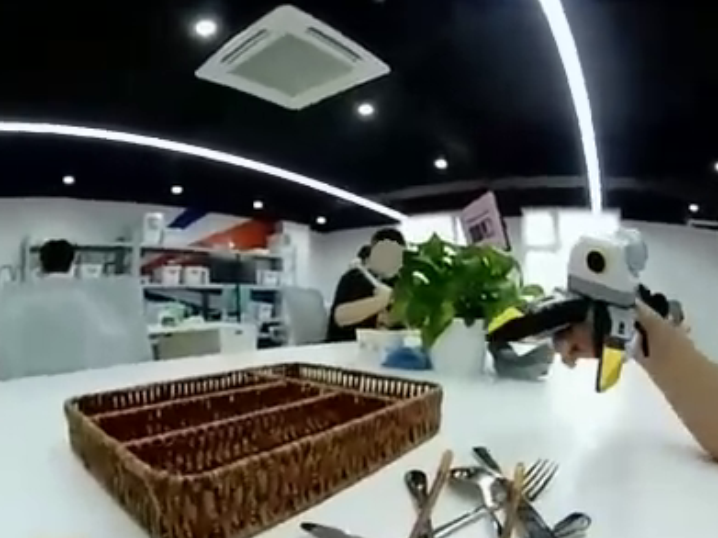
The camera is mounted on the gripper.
Distance of the point at (13,445) from the lens?
Answer:
294 millimetres
Not the pixel distance, the real one: how far is the point at (6,489) from the point at (13,445)?
Answer:
147 millimetres
Depth of the point at (560,248) from the viewer?
Answer:
4227 millimetres
Range to the point at (256,404)?
Answer:
462 millimetres
Give me the range from the camera to the point at (504,491).
Answer:
269 millimetres
